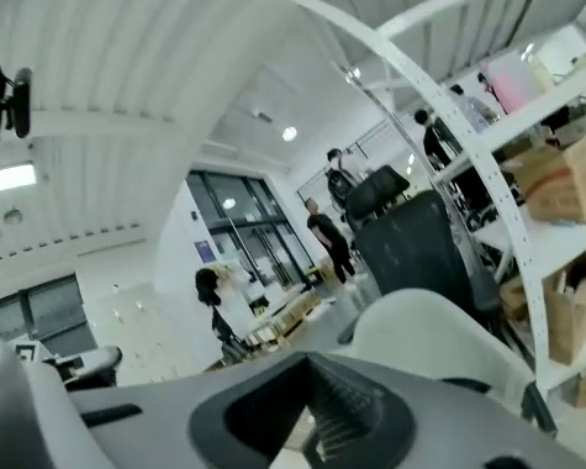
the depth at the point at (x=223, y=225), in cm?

Approximately 440.7 cm.

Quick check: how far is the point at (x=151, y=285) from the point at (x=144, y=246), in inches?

They're about 37.1 in apart.

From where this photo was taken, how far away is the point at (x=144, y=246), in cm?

The point at (x=144, y=246) sits about 257.2 cm away.

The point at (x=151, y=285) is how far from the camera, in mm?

Its depth is about 1990 mm.

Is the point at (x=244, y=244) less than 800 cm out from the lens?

yes

